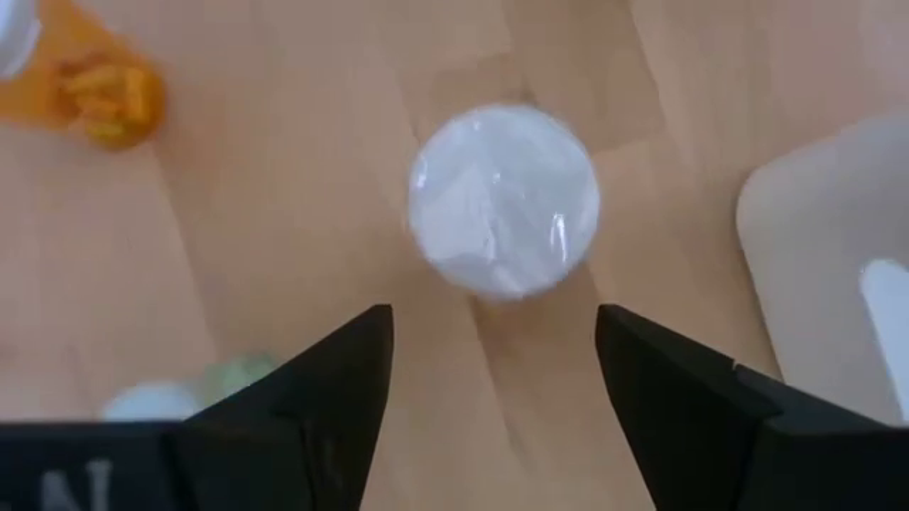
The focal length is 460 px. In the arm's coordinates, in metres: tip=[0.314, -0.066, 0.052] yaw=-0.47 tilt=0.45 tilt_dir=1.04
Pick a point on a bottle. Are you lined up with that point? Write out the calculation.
Bottle: at (80, 85)
Where the gripper would land: (476, 319)
Offset right in the image ≈ -0.122 m
Offset up in the image ≈ 0.072 m
Image right, in the arm's axes = (cos(yaw), sin(yaw)) = (cos(-0.47), sin(-0.47)) = (0.892, -0.453)
Image up, in the arm's axes = (-sin(yaw), cos(yaw)) = (0.453, 0.892)
Move = offset right * image right + offset up * image up = -0.122 * (0.892, -0.453) + 0.072 * (0.453, 0.892) = (-0.076, 0.119) m
Goal = tip + move = (0.314, -0.066) + (-0.076, 0.119) = (0.238, 0.053) m
Length of the move = sqrt((-0.076)^2 + 0.119^2) = 0.141 m
Lined up (within 0.02 m)? 0.141 >= 0.02, so no
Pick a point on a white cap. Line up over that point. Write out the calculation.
White cap: at (503, 179)
Where the gripper would land: (476, 319)
Offset right in the image ≈ 0.001 m
Offset up in the image ≈ 0.035 m
Image right, in the arm's axes = (cos(yaw), sin(yaw)) = (cos(-0.47), sin(-0.47)) = (0.892, -0.453)
Image up, in the arm's axes = (-sin(yaw), cos(yaw)) = (0.453, 0.892)
Move = offset right * image right + offset up * image up = 0.001 * (0.892, -0.453) + 0.035 * (0.453, 0.892) = (0.017, 0.031) m
Goal = tip + move = (0.314, -0.066) + (0.017, 0.031) = (0.331, -0.035) m
Length of the move = sqrt(0.017^2 + 0.031^2) = 0.035 m
Lined up already (within 0.02 m)? 0.035 >= 0.02, so no
